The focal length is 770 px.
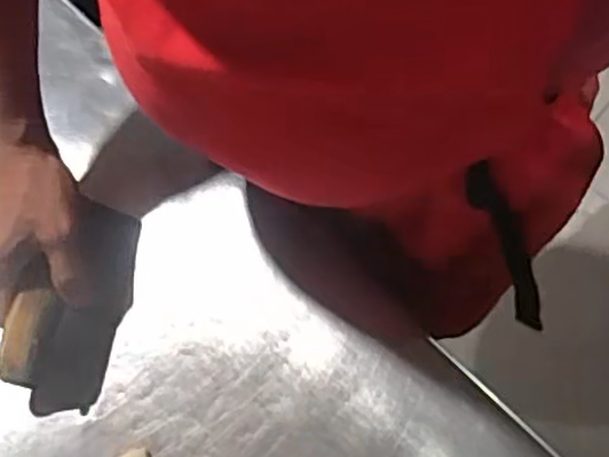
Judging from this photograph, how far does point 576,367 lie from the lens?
140.5 cm

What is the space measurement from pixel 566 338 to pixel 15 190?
3.787 feet

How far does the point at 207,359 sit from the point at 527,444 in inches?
9.30

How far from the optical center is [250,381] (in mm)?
576

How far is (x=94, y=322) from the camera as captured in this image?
23.01 inches

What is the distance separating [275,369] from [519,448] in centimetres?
18.0

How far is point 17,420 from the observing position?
0.574 meters

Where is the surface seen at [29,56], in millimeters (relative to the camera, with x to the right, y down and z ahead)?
(-189, -118, 525)

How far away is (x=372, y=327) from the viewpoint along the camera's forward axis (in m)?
0.594

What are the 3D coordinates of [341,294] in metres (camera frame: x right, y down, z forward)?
(0.029, 0.052, 0.611)

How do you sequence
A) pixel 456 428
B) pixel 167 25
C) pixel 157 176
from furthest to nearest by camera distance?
1. pixel 157 176
2. pixel 456 428
3. pixel 167 25

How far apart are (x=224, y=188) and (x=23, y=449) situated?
0.245m

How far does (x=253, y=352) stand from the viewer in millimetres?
585

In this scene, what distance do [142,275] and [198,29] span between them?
0.286 metres

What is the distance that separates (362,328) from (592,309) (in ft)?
3.201

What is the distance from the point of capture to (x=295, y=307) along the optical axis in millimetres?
593

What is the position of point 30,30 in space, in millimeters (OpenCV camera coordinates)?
(-188, -136, 523)

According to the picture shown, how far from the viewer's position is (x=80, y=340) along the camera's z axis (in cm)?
58.0

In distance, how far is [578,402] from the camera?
4.522 ft

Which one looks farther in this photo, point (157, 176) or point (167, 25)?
point (157, 176)

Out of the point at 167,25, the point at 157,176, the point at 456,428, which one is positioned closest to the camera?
the point at 167,25

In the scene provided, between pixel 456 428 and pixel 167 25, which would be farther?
pixel 456 428
